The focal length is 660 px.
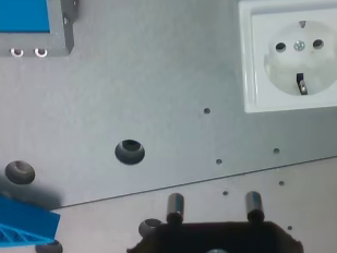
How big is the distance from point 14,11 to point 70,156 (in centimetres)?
11.4

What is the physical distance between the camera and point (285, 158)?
0.408 meters

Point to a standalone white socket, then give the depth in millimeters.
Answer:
[301,51], 337 millimeters

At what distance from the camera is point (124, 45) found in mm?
374

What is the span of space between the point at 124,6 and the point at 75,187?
0.125 m

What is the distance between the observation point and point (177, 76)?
383mm

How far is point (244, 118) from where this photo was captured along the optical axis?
394mm

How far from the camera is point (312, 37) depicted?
0.331 metres

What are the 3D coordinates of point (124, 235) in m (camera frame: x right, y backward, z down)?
(-0.029, -0.440, 0.072)

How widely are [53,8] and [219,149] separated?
0.140 metres

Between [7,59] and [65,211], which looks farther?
[65,211]

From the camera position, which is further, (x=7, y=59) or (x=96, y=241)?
(x=96, y=241)

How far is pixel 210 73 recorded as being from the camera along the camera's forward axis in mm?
381

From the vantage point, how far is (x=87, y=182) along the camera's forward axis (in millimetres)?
421

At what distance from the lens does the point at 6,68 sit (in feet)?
1.261

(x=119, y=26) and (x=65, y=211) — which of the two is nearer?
(x=119, y=26)

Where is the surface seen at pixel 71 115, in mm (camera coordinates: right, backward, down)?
(-58, -398, -6)

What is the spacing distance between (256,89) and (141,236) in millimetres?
157
